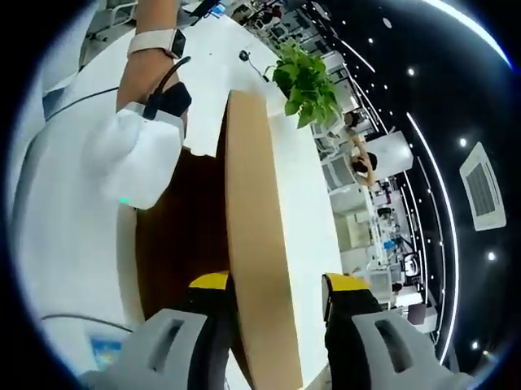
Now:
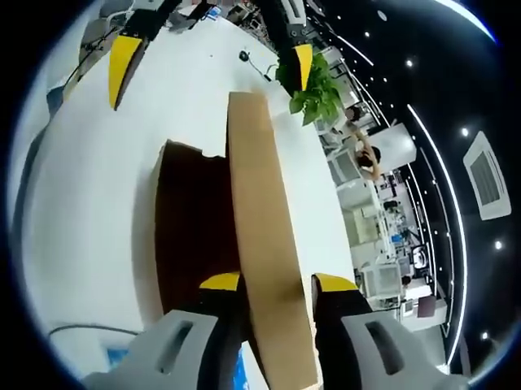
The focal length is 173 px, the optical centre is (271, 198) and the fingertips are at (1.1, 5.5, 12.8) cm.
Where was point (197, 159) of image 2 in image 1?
[186, 157]
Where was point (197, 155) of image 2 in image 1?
[185, 153]
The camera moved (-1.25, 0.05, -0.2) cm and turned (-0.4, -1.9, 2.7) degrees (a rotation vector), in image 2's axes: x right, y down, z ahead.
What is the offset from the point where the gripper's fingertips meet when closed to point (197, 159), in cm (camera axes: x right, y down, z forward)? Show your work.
Same point in image 1: (186, 157)
Lens distortion: too large to triangulate
Depth by eye ≈ 24.2 cm
Right of the camera ≈ -11.4 cm
Down from the camera ≈ -5.9 cm
Offset = (right, down, depth) - fingertips = (-11.4, -5.9, 24.2) - (1.1, 5.5, 12.8) = (-12.5, -11.4, 11.4) cm
Would the fingertips close on that exact spot? no
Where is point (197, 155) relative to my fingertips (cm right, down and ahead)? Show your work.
Same point in image 1: (185, 153)
Lens distortion: too large to triangulate
Depth by eye ≈ 23.8 cm
Right of the camera ≈ -11.3 cm
Down from the camera ≈ -6.5 cm
Offset = (right, down, depth) - fingertips = (-11.3, -6.5, 23.8) - (1.1, 5.5, 12.8) = (-12.4, -12.0, 11.0) cm
Would the fingertips close on that exact spot? no
